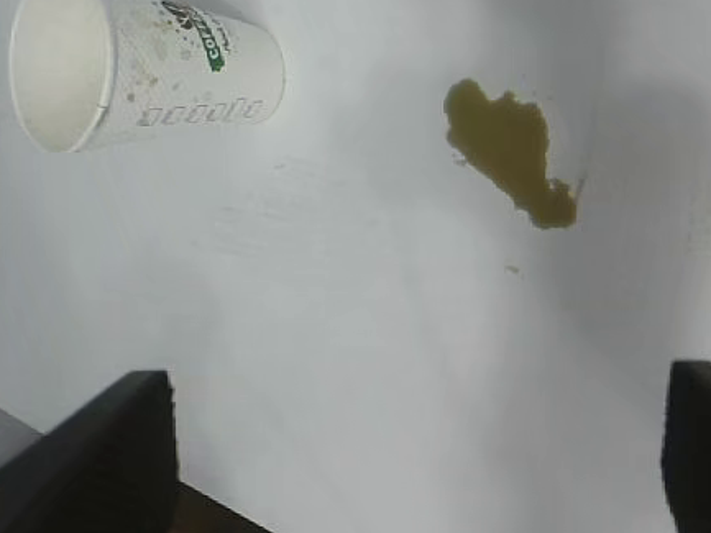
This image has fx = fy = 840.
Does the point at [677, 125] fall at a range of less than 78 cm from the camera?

yes

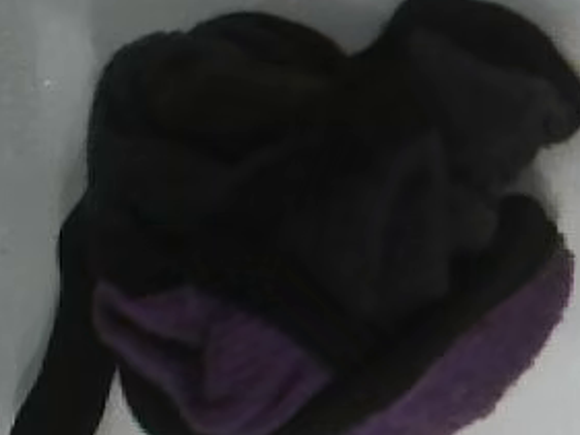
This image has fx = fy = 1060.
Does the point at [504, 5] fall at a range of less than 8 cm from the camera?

no

